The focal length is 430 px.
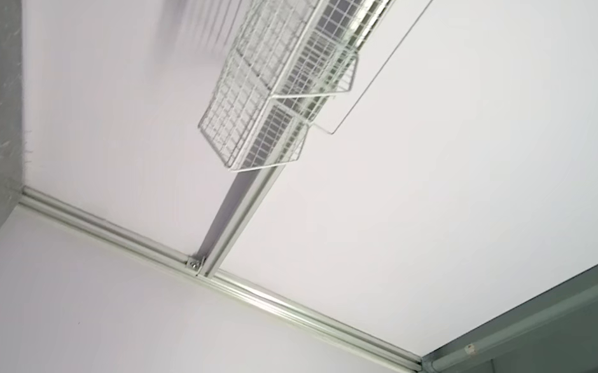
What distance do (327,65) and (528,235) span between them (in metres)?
0.423

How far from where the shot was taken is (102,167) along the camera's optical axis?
73.8 centimetres

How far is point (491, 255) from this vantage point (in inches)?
30.27

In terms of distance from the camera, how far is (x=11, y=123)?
586 mm

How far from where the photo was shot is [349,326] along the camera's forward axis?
3.237ft

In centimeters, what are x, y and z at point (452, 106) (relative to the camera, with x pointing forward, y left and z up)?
(58.1, -18.4, 8.9)

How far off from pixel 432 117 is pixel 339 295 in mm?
437

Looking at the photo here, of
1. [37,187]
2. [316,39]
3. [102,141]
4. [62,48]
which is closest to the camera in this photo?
[316,39]

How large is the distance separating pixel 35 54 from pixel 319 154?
438mm

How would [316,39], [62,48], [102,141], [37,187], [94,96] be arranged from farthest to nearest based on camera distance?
[37,187] > [102,141] > [94,96] > [62,48] > [316,39]

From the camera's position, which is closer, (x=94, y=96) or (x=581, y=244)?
(x=94, y=96)

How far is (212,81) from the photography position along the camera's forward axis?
61.6 centimetres

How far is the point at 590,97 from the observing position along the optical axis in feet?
1.840

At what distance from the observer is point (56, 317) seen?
701 millimetres

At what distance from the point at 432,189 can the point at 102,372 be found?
62.0 cm

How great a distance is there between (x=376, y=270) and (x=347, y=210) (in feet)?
0.539

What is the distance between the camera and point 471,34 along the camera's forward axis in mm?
518

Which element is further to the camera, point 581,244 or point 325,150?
point 581,244

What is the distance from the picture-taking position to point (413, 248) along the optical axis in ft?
2.545

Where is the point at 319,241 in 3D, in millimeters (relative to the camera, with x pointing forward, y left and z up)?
(793, -33, -97)

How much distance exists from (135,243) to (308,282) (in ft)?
1.206

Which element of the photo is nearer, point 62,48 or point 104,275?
point 62,48

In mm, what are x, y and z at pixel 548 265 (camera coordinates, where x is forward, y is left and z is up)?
(772, -403, -128)
